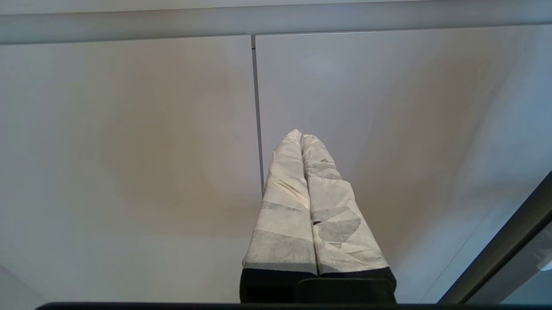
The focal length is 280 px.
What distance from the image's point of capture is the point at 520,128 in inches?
17.34

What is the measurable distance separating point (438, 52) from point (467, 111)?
118 mm

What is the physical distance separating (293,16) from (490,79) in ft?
0.937

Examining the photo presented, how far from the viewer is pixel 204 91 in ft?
1.093

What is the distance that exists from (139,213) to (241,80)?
0.914 feet

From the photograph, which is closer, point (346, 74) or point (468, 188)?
point (346, 74)

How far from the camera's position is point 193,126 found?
0.361 m

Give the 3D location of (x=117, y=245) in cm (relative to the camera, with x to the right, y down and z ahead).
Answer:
(-27.8, 15.3, 49.3)

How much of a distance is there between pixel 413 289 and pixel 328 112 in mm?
651

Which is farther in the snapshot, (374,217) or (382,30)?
(374,217)

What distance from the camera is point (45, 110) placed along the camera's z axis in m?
0.327

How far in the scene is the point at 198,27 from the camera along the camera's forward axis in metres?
0.289

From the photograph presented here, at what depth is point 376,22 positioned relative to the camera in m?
0.306

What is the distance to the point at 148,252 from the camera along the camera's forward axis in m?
0.517

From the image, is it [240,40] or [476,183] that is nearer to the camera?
[240,40]

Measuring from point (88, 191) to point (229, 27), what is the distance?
0.314 meters

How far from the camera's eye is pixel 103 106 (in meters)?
0.329

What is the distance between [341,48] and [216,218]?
0.326 meters

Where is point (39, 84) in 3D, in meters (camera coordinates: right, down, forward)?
(-0.261, -0.082, 0.309)

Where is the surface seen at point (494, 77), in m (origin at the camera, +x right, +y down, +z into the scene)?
(0.294, -0.109, 0.373)

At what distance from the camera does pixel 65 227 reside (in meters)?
0.450
